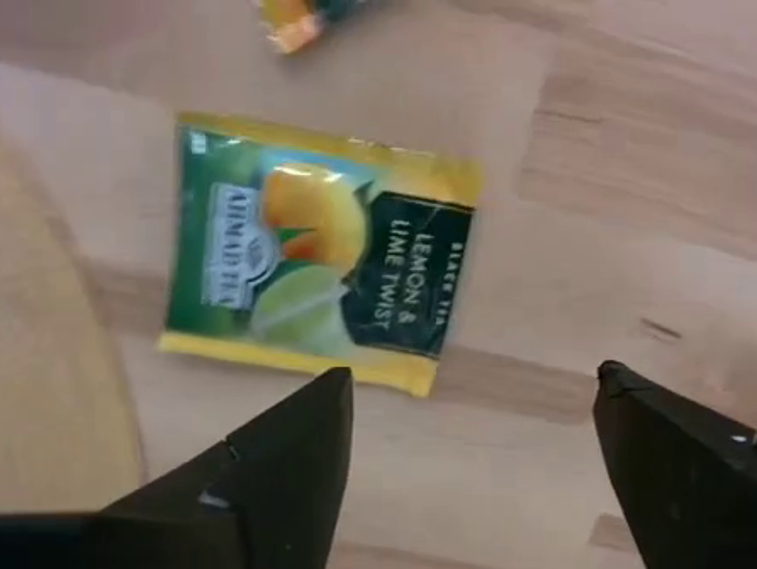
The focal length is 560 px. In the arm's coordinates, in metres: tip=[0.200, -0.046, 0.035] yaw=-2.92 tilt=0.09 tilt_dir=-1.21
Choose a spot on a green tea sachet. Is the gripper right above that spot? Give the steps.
Green tea sachet: pixel (321, 248)
Where the gripper would land: (474, 323)
Offset right in the image ~ -0.041 m
Offset up in the image ~ 0.022 m
Image right, in the arm's axes = (cos(yaw), sin(yaw)) = (cos(-2.92), sin(-2.92)) = (-0.976, -0.220)
Image up, in the arm's axes = (-sin(yaw), cos(yaw)) = (0.220, -0.976)
Move = offset right * image right + offset up * image up = -0.041 * (-0.976, -0.220) + 0.022 * (0.220, -0.976) = (0.045, -0.012) m
New position = tip + move = (0.200, -0.046) + (0.045, -0.012) = (0.245, -0.058) m
Distance to move = sqrt(0.045**2 + (-0.012)**2) = 0.047 m
Lined up (within 0.02 m)? 0.047 >= 0.02, so no
